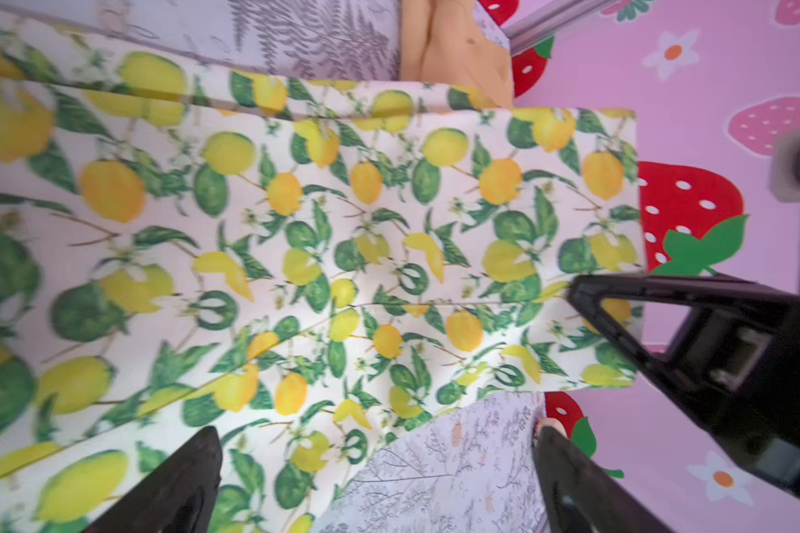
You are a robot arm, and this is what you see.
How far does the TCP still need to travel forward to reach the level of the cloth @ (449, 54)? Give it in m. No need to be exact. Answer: 0.28 metres.
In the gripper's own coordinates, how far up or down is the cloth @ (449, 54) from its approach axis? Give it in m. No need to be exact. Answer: Up 0.11 metres.
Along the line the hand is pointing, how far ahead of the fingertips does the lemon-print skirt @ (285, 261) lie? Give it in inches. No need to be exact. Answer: 4 inches.
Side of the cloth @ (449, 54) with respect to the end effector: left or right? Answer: Right.
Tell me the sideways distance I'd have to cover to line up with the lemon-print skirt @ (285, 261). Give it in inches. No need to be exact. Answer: Left 2 inches.
